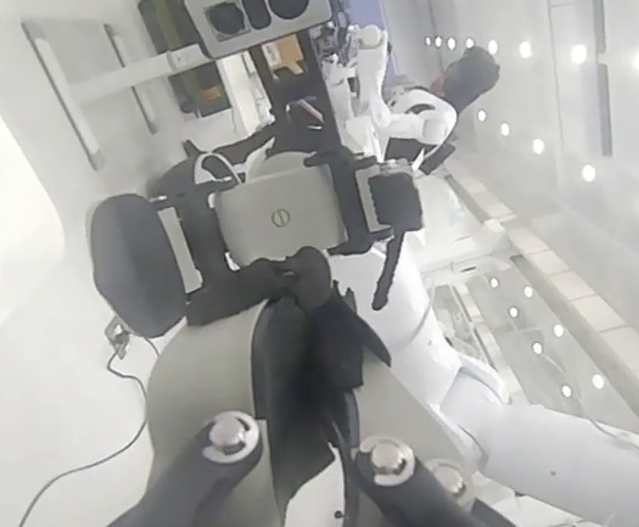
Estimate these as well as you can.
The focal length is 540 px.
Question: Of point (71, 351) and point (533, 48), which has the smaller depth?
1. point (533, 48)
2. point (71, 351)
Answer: 2.

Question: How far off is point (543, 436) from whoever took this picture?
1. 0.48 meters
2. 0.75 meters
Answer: 1.

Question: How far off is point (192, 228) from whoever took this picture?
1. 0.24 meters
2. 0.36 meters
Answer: 1.

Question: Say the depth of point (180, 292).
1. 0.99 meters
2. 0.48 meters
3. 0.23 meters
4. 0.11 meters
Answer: 3.

